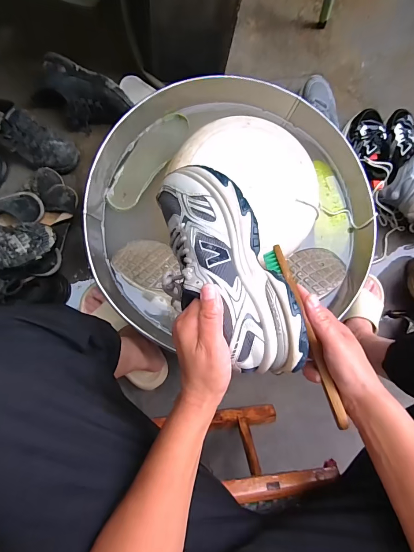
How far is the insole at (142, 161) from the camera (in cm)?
68.4
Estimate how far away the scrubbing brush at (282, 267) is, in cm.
38.9
